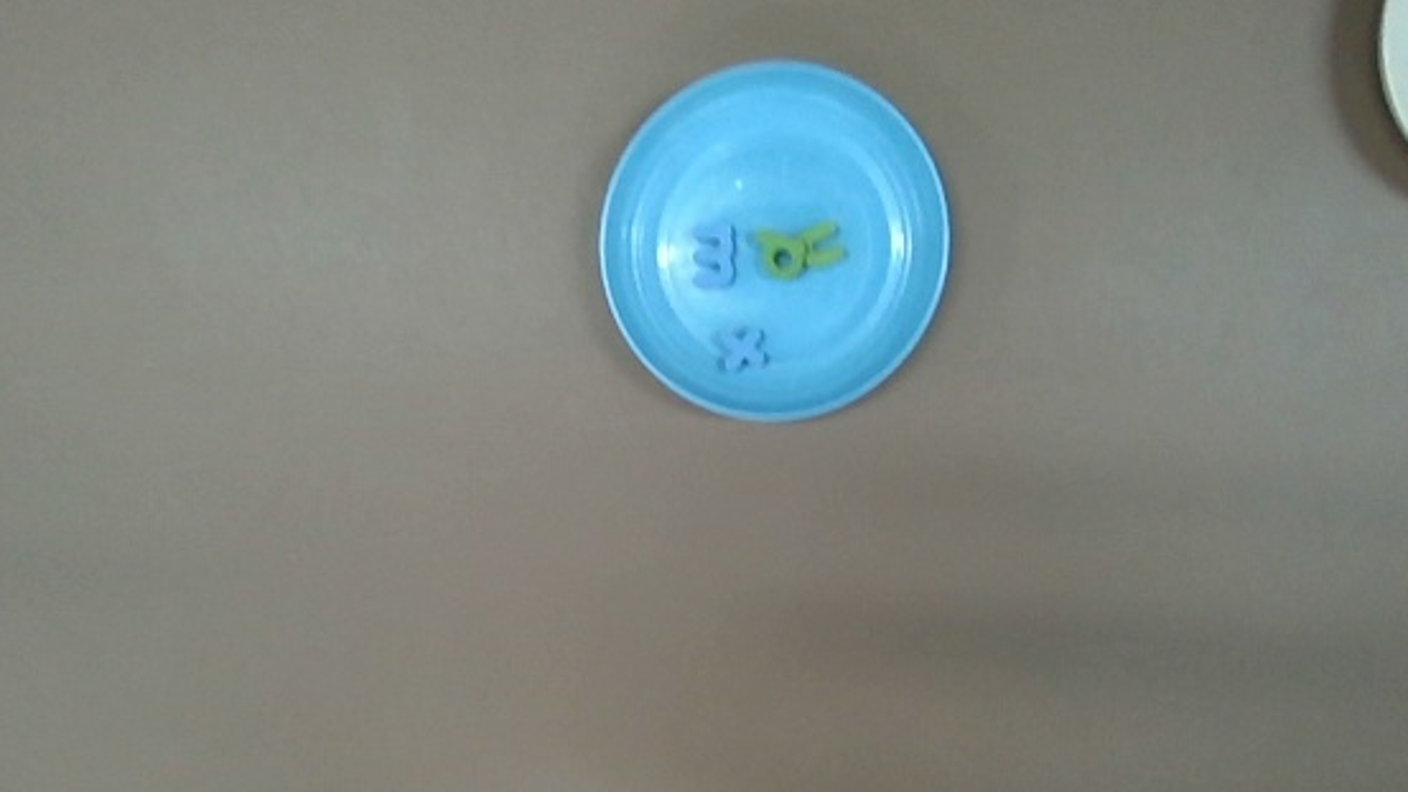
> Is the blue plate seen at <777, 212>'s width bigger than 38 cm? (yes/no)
no
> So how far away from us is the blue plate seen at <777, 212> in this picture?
577 mm
